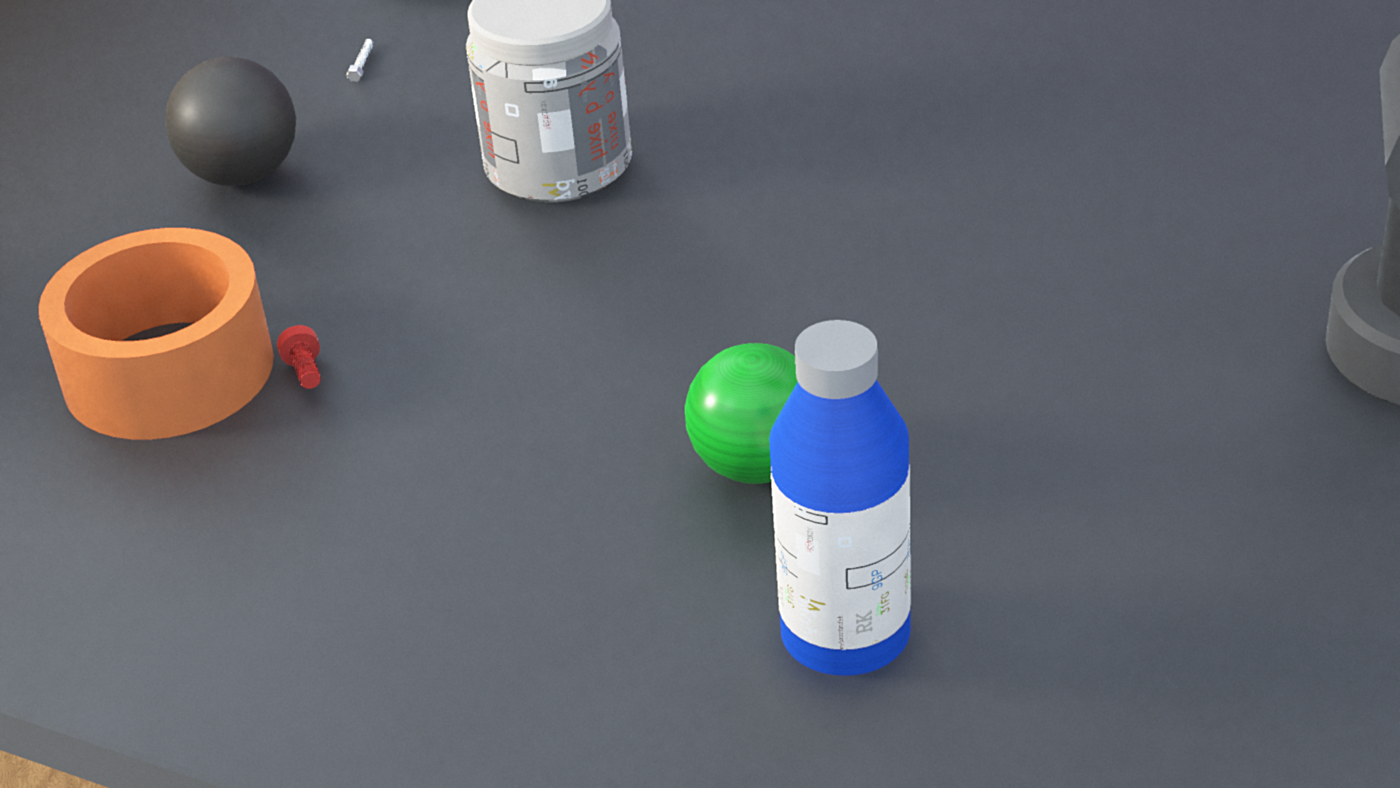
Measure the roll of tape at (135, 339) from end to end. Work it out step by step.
Physical size ≈ 9.6 cm
Edge pixels: (54, 364), (261, 302)
Size in pixels = sqrt((261 - 54)^2 + (364 - 302)^2) = 216 px
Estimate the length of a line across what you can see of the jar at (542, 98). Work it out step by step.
Physical size ≈ 7.6 cm
Edge pixels: (475, 105), (625, 90)
Size in pixels = sqrt((625 - 475)^2 + (105 - 90)^2) = 151 px
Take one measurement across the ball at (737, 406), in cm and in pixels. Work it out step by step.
Physical size ≈ 5.7 cm
Edge pixels: (720, 473), (754, 343)
Size in pixels = sqrt((754 - 720)^2 + (473 - 343)^2) = 134 px
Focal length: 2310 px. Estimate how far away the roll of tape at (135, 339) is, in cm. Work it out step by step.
Depth = focal length * physical size / size in pixels = 2310 * 9.6 / 216 = 102.7 cm
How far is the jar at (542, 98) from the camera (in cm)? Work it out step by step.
Depth = focal length * physical size / size in pixels = 2310 * 7.6 / 151 = 116.3 cm
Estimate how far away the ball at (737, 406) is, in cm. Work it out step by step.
Depth = focal length * physical size / size in pixels = 2310 * 5.7 / 134 = 98.3 cm
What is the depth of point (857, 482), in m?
0.852
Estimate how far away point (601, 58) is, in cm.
114.1
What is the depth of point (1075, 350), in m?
1.065
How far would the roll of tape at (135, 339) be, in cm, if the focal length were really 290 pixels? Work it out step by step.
Depth = focal length * physical size / size in pixels = 290 * 9.6 / 216 = 12.9 cm
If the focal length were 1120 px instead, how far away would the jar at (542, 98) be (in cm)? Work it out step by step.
Depth = focal length * physical size / size in pixels = 1120 * 7.6 / 151 = 56.4 cm
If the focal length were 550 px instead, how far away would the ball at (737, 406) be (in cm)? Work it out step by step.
Depth = focal length * physical size / size in pixels = 550 * 5.7 / 134 = 23.4 cm
